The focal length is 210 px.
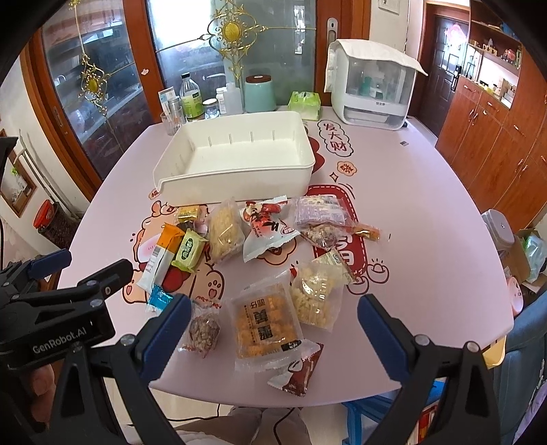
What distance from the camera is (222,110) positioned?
0.653 m

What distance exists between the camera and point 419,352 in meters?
0.058

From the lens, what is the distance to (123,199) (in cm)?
45.0

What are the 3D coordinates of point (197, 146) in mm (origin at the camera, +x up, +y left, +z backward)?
(253, 218, -529)

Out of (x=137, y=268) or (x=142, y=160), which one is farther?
(x=142, y=160)

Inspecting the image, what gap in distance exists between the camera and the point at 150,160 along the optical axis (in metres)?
0.538

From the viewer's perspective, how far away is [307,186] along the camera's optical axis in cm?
38.4

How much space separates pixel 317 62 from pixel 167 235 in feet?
2.460

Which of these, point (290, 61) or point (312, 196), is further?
point (290, 61)

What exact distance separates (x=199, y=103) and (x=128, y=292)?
2.123ft

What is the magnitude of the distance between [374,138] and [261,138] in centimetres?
34.9

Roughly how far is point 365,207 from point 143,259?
1.480 ft

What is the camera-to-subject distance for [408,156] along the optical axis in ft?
1.635

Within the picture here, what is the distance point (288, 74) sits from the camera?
616 millimetres

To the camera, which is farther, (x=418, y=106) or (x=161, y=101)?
(x=418, y=106)

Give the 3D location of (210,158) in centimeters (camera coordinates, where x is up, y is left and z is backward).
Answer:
(19.9, 16.5, -50.1)

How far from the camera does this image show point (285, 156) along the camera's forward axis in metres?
0.488

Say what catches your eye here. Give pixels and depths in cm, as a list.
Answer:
- puffed-corn bag (316,297): 25.7 cm
- orange square pack (265,321): 24.3 cm
- dark red pack (300,371): 22.6 cm
